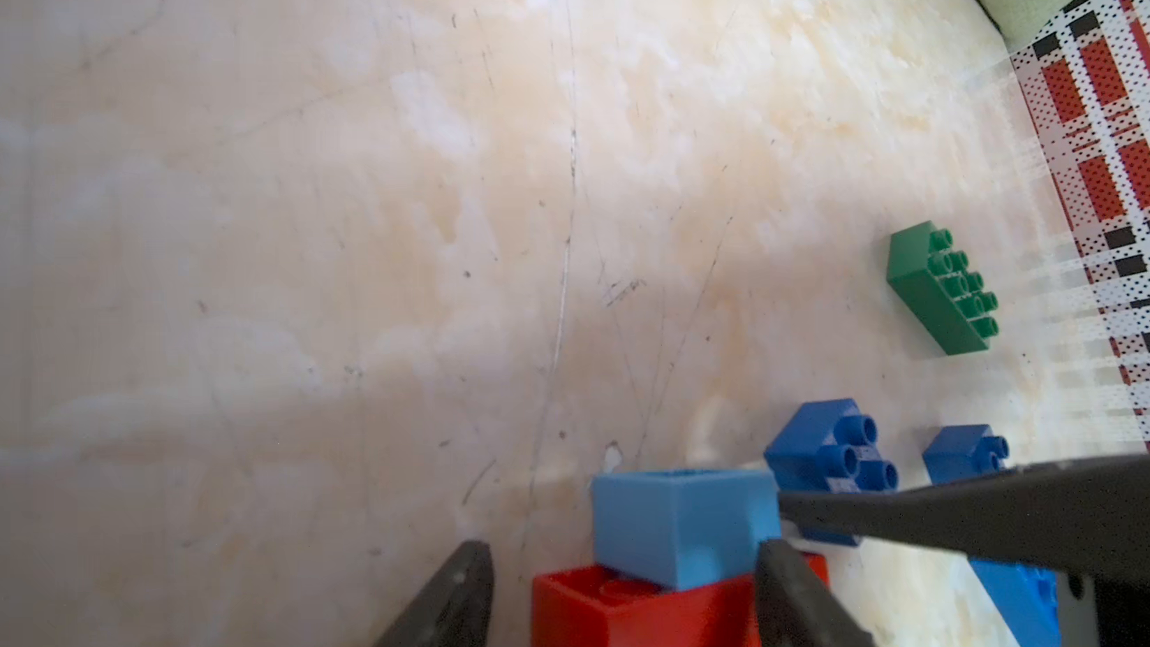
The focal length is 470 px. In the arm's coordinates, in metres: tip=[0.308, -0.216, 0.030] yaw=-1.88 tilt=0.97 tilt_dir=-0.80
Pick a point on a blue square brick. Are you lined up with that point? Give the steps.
Blue square brick: at (681, 523)
Spot straight below the gripper: (618, 565)
Error right in the picture ≈ 0.007 m
Error up in the picture ≈ 0.008 m
Picture right, in the arm's axes = (cos(yaw), sin(yaw)) = (cos(-1.88), sin(-1.88)) = (-0.304, -0.953)
Picture up, in the arm's axes = (-sin(yaw), cos(yaw)) = (0.953, -0.304)
Move = error right × picture right + error up × picture up = 0.007 × (-0.304, -0.953) + 0.008 × (0.953, -0.304) = (0.005, -0.009) m
Target = tip + move = (0.308, -0.216) + (0.005, -0.009) = (0.313, -0.225) m
Length of the move = √(0.005² + (-0.009)²) = 0.010 m
Lined up (within 0.02 m)? 0.010 < 0.02, so yes
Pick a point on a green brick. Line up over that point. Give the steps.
Green brick: at (932, 279)
Spot straight below the gripper: (618, 565)
Error right in the picture ≈ 0.178 m
Error up in the picture ≈ 0.100 m
Picture right, in the arm's axes = (cos(yaw), sin(yaw)) = (cos(-1.88), sin(-1.88)) = (-0.304, -0.953)
Picture up, in the arm's axes = (-sin(yaw), cos(yaw)) = (0.953, -0.304)
Move = error right × picture right + error up × picture up = 0.178 × (-0.304, -0.953) + 0.100 × (0.953, -0.304) = (0.041, -0.200) m
Target = tip + move = (0.308, -0.216) + (0.041, -0.200) = (0.349, -0.416) m
Length of the move = √(0.041² + (-0.200)²) = 0.204 m
Lined up to begin with (within 0.02 m)? 0.204 ≥ 0.02, so no
